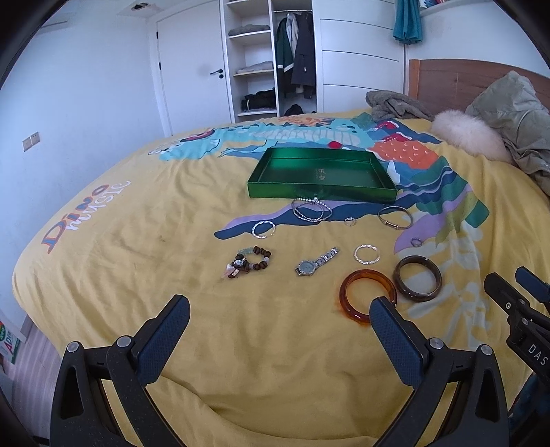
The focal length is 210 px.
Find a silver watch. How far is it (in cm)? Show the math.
Location: (314, 265)
Edges: (296, 272), (334, 256)
Size in the image = √((334 - 296)² + (272 - 256)²) = 41 px
Physical size ≈ 5.9 cm
Distance from the camera = focal length × physical size / size in the image = 210 × 5.9 / 41 = 30.2 cm
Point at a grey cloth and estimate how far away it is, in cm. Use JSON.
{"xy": [395, 103], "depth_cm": 71.5}
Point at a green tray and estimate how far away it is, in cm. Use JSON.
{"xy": [275, 192], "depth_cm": 41.1}
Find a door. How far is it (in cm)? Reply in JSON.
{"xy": [192, 68], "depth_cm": 167.9}
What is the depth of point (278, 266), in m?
0.291
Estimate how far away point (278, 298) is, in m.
0.253
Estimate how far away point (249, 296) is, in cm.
25.8
